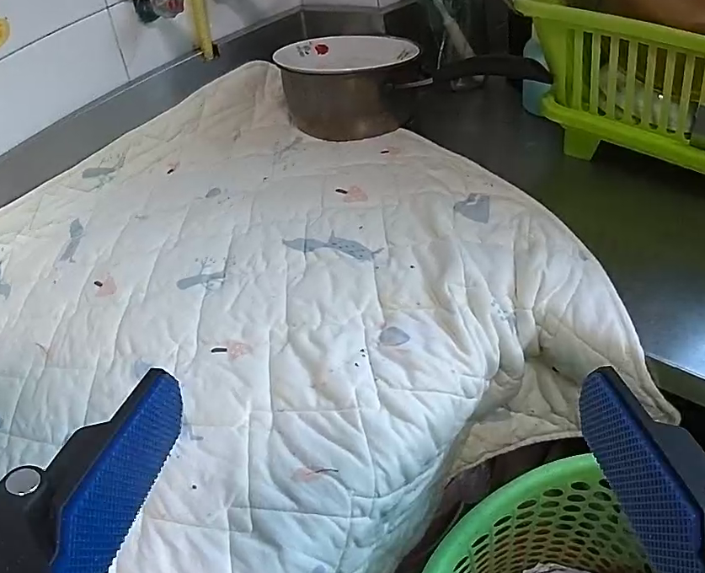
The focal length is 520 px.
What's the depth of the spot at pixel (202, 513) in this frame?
Somewhere near 0.302m.
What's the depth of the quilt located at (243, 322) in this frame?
Somewhere near 0.424m.
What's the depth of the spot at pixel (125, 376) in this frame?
Somewhere near 0.396m.
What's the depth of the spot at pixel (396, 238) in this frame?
Somewhere near 0.469m.
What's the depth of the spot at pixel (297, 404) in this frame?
Somewhere near 0.356m.
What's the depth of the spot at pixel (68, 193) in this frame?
Somewhere near 0.578m.
